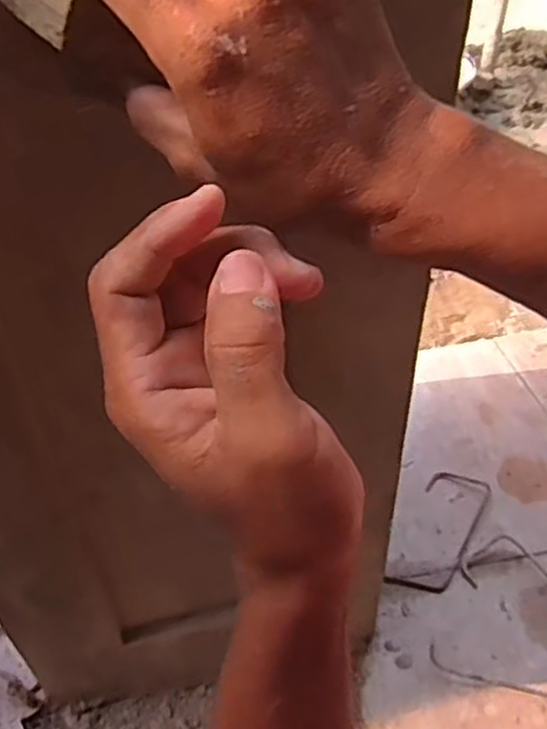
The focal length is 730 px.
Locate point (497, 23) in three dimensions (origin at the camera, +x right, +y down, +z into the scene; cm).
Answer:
(60.0, -92.7, 203.4)

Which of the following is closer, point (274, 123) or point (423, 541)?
point (274, 123)

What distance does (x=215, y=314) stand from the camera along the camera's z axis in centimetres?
21.1

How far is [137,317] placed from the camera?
0.707ft

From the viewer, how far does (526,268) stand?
0.256 metres

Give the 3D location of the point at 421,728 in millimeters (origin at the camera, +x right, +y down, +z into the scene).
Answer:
(149, 371, 761)

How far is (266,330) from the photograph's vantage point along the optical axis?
204 mm

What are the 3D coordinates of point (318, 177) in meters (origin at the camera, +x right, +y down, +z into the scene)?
(0.014, -0.061, 0.237)

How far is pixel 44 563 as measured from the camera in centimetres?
58.1

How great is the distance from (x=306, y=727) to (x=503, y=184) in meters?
0.206

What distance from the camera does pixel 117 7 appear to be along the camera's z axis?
0.726 ft

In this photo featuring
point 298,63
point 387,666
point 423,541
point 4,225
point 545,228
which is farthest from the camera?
point 423,541

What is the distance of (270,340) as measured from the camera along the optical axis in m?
0.204

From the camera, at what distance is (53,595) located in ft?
1.988

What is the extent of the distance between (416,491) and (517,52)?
1638 mm

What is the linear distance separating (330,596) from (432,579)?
2.219ft

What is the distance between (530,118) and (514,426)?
4.216ft

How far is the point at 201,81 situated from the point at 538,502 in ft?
2.827

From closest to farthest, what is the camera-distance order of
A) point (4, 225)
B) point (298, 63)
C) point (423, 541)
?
point (298, 63) → point (4, 225) → point (423, 541)

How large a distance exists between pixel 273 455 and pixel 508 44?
2.264 m

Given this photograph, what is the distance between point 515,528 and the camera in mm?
934

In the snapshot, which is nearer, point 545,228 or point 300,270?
point 300,270

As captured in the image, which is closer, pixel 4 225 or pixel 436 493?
pixel 4 225
